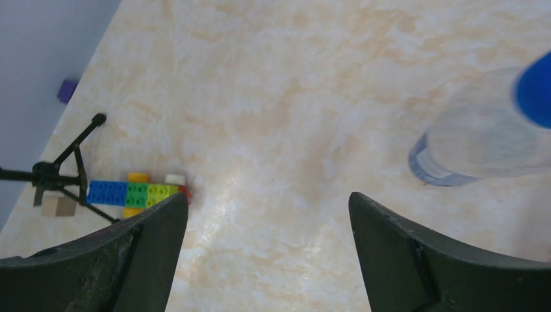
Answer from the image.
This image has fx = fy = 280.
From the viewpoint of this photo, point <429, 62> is 0.335 m away.
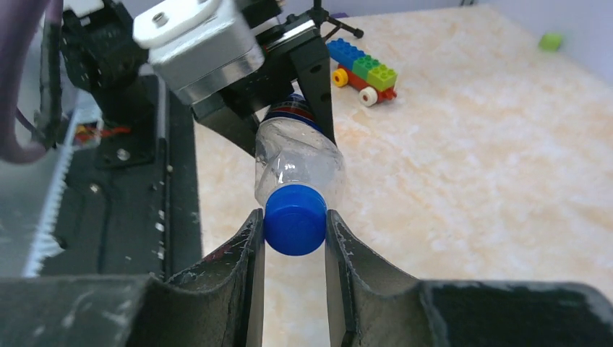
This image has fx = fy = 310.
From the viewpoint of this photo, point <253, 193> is 0.379 m away.
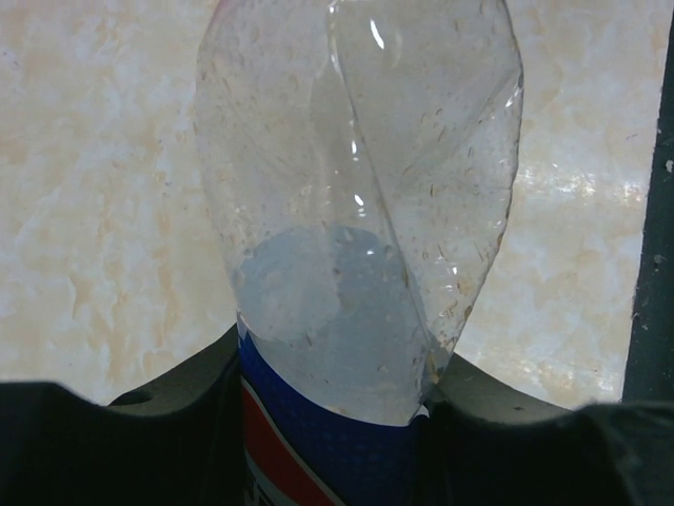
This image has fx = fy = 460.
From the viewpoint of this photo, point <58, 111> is 0.294 m away.
